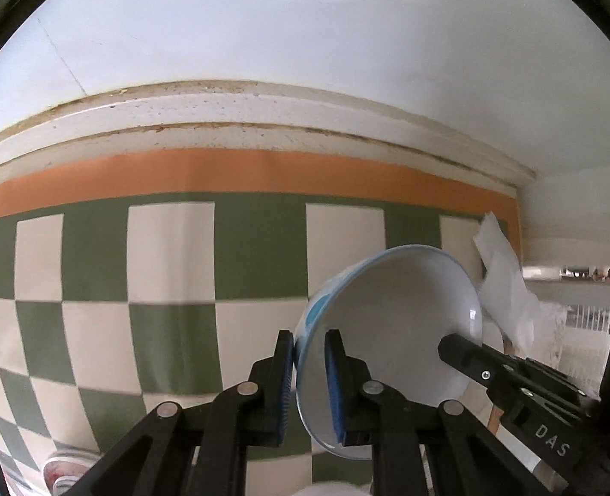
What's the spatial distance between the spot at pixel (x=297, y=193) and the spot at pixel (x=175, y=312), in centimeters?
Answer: 14.3
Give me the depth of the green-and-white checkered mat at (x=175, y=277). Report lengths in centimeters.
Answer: 19.3
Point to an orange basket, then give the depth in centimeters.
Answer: Orange basket not found.
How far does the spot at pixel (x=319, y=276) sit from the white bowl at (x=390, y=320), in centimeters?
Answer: 8.6
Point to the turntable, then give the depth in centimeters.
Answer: Turntable not visible.
